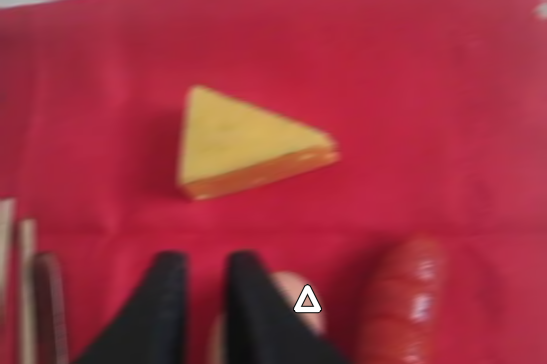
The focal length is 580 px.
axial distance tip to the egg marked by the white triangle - 3.7 in
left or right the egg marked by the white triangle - Right
